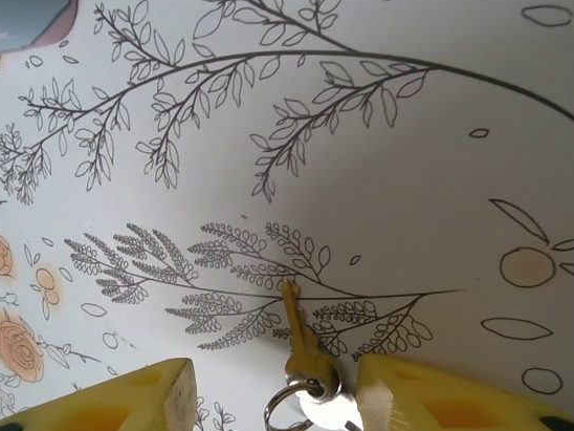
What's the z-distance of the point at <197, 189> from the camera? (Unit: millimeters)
Approx. 100 mm.

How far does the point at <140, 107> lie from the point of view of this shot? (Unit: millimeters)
Approx. 101 mm.

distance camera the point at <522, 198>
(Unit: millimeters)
Approx. 72 mm.

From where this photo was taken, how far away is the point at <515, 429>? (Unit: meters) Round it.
Approx. 0.06 m.

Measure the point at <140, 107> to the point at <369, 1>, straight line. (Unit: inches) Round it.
Approx. 2 in.

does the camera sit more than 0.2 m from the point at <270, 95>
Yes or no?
No.

